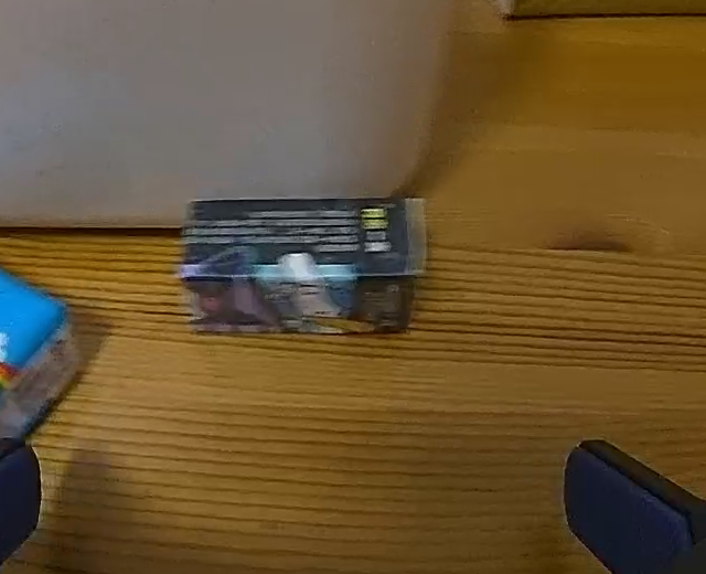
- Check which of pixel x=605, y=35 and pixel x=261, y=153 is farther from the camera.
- Pixel x=605, y=35.
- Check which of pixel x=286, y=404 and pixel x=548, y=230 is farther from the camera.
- Pixel x=548, y=230.
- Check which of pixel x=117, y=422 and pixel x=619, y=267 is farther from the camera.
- Pixel x=619, y=267.
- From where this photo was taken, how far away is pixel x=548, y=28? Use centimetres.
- Approximately 27.3 centimeters.
